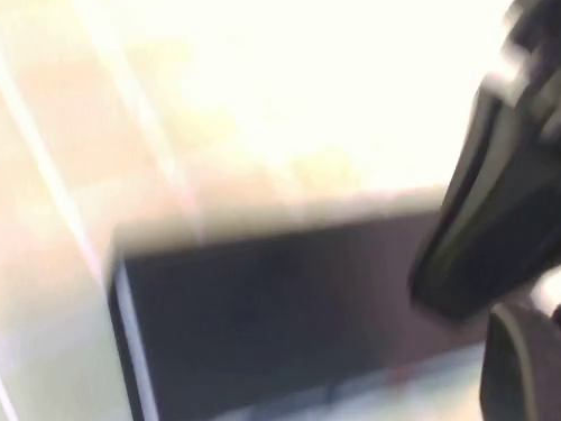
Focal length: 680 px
range to the surface at <323, 33>	37.6 cm
excess range of the surface at <467, 111> relative to the surface at <118, 82>	6.8 cm
direct distance the surface at <323, 33>–the surface at <254, 157>	9.7 cm
sensor-to-surface at <389, 170> distance	34.7 cm
camera depth of the surface at <254, 157>	32.4 cm
the surface at <164, 175> distance from lens	30.4 cm
